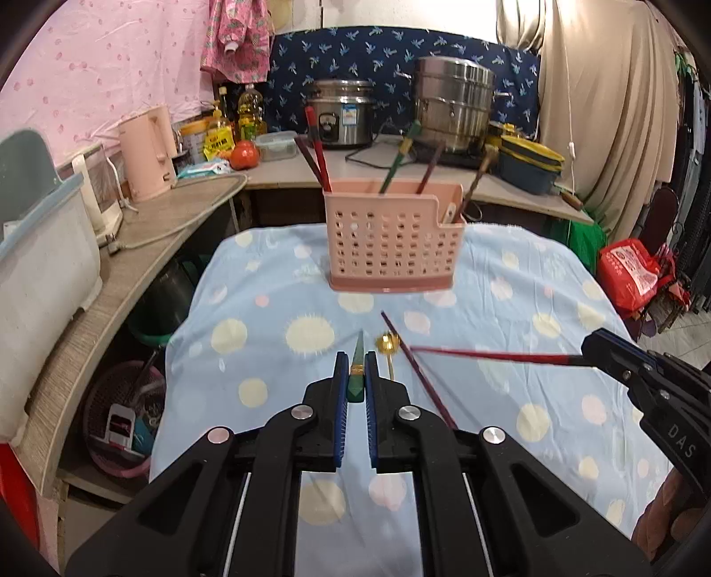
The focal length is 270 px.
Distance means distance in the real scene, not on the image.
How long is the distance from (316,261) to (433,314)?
0.204 meters

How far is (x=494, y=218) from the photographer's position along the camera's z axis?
753 mm

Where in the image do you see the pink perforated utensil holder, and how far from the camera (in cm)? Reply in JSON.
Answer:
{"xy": [393, 242], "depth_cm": 34.0}

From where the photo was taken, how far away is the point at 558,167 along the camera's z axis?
603mm

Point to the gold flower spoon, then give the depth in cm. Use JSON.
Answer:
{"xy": [387, 346], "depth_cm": 31.0}

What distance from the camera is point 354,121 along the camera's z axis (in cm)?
79.1

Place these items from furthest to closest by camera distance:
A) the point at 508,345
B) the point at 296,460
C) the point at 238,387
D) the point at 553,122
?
1. the point at 553,122
2. the point at 508,345
3. the point at 238,387
4. the point at 296,460

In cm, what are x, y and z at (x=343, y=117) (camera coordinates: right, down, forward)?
(-4.1, -55.9, 77.0)

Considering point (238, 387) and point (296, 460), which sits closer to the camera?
point (296, 460)

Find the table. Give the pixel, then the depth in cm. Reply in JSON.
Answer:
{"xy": [275, 337], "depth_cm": 32.3}

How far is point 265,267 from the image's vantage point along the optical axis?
41.3cm

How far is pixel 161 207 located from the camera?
500mm

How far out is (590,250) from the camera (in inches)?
28.84

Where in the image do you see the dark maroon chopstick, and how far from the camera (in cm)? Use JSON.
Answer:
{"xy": [417, 377], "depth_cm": 28.7}

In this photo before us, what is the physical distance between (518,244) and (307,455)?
51.2cm

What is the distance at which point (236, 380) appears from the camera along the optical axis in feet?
0.903

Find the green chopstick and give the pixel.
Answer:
(357, 355)

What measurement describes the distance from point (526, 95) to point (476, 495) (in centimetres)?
129.1

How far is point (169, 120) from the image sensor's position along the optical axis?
0.457 metres

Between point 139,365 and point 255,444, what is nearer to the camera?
point 255,444

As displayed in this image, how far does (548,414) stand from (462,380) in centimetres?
12.0

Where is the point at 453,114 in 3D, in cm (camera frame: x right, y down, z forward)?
(28.9, -51.4, 65.5)
